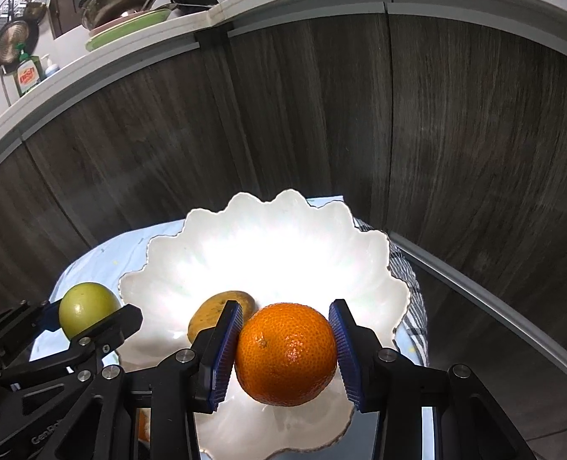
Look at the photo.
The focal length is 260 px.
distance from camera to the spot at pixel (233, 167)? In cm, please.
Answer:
roughly 61.4 cm
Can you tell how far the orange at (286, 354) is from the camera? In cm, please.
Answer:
roughly 8.3 cm
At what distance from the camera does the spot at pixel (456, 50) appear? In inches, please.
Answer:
roughly 6.1 in
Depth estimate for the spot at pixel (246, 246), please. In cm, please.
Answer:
roughly 31.4 cm
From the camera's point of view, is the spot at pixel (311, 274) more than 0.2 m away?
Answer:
yes
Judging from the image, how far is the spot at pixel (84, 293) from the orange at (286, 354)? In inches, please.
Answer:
roughly 5.0 in
